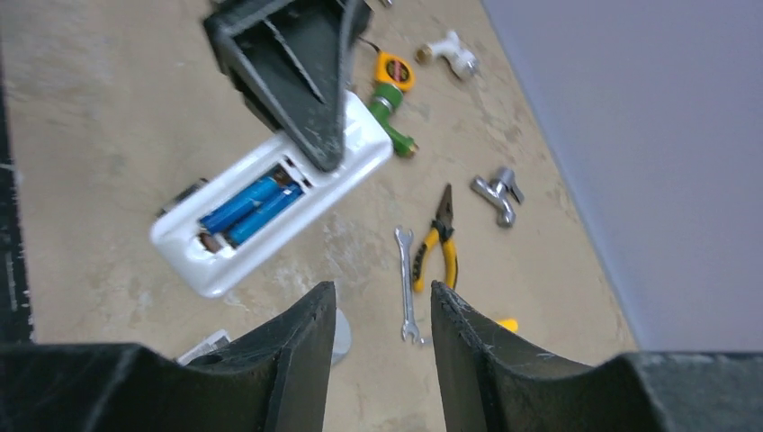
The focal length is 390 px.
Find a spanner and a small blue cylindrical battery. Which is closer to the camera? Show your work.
Spanner: at (404, 238), depth ≈ 47.4 cm
Small blue cylindrical battery: at (247, 227), depth ≈ 19.2 cm
Compare the depths: 19.2 < 47.4
Answer: small blue cylindrical battery
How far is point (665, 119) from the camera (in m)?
0.558
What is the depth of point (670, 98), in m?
0.548
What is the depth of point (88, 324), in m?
0.308
